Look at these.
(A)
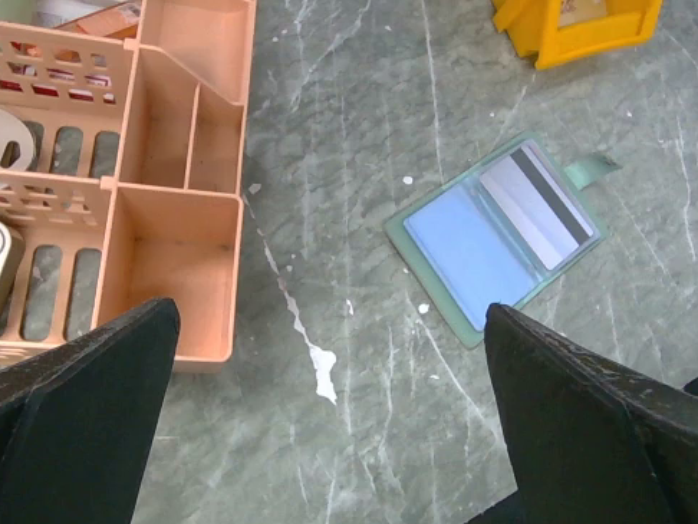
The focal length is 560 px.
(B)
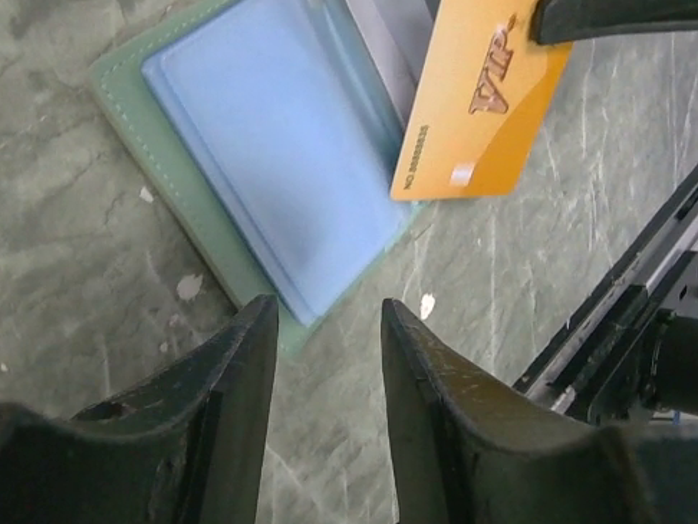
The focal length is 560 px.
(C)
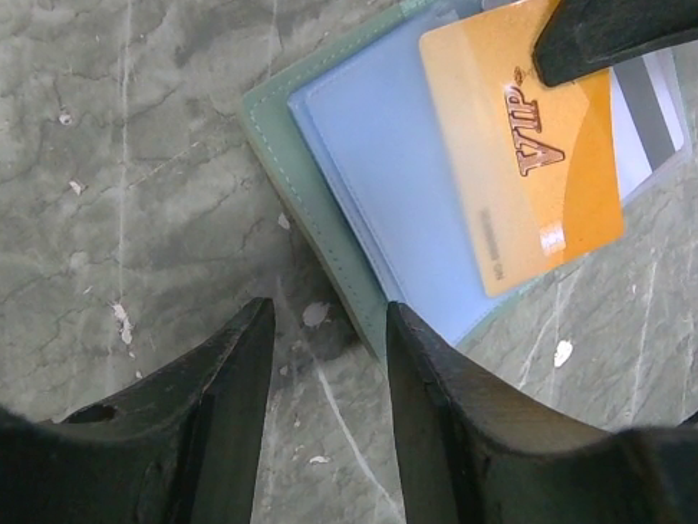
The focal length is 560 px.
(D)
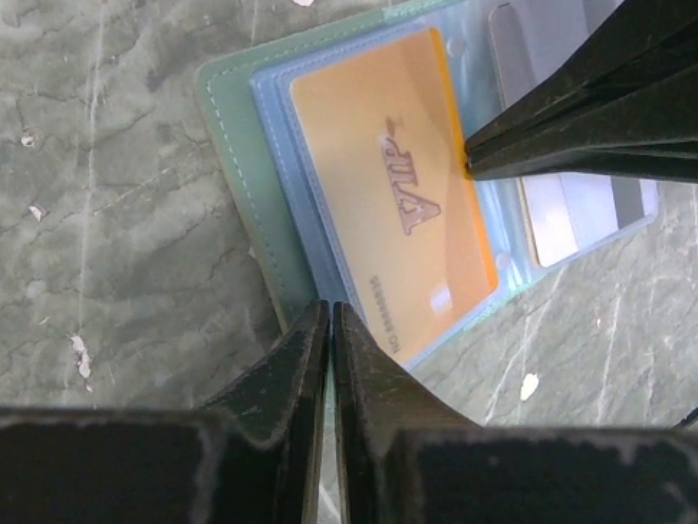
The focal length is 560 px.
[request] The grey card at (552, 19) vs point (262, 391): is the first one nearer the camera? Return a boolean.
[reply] false
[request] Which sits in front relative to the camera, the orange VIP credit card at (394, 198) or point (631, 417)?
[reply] It's the orange VIP credit card at (394, 198).
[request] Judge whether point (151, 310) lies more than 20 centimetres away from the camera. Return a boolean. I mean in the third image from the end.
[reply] false
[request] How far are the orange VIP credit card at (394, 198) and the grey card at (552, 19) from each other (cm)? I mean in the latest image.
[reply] Around 7.8 centimetres.
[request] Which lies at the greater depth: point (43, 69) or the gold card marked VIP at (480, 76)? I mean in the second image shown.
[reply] the gold card marked VIP at (480, 76)
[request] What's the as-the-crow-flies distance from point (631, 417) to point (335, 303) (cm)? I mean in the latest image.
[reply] 18.2 centimetres or so.
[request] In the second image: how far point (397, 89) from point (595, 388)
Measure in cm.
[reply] roughly 23.1 centimetres
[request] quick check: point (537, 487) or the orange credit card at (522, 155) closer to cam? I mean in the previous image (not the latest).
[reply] Point (537, 487) is in front.
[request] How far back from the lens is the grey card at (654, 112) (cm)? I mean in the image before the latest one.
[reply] Somewhere near 19.5 centimetres.
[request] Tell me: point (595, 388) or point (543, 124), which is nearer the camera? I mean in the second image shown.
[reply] It's point (543, 124).
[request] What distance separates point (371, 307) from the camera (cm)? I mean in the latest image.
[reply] It's roughly 15.6 centimetres from the lens.
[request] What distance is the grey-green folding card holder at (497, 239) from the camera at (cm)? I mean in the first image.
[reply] The camera is 41.1 centimetres from the grey-green folding card holder at (497, 239).
